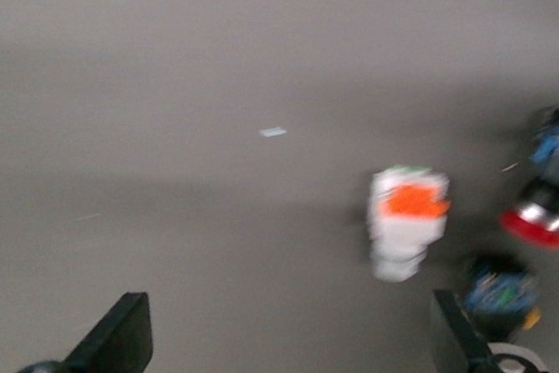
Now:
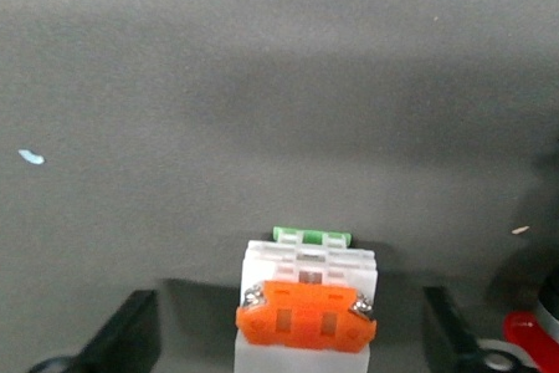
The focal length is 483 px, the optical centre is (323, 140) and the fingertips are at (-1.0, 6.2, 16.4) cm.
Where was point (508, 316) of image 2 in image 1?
[502, 212]
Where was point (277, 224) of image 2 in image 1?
[395, 163]
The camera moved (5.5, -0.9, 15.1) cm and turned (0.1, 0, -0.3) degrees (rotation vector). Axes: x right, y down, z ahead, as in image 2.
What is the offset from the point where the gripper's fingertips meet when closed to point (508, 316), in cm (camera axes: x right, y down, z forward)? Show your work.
Match in image 1: (502, 212)
Lens distortion: small
Corrected for the turn = (502, 212) rotated by (-0.1, 0, 0.3) degrees = (502, 214)
Shift in y = 214 - 316 = -102 px
Pixels from centre = 214 - 140 = 74 px
Depth = (focal length * move down - pixels from centre * move ahead) / shift = (483 * (-0.9) - 74 * 15.1) / (-102) = (-434.7 - 1117.4) / (-102) = -1552.1 / (-102) = 15.2 cm
Right of the camera = (x - centre x) * depth / focal length = (508 - 323) * 15.2 / 483 = 5.8 cm
Down from the camera = (y - centre y) * depth / focal length = (316 - 140) * 15.2 / 483 = 5.5 cm
Offset = (right, down, depth) - fingertips = (5.8, 5.5, 15.2) - (-1.0, 6.2, 16.4) = (6.8, -0.7, -1.2) cm
Would closing now pinch that exact spot? no
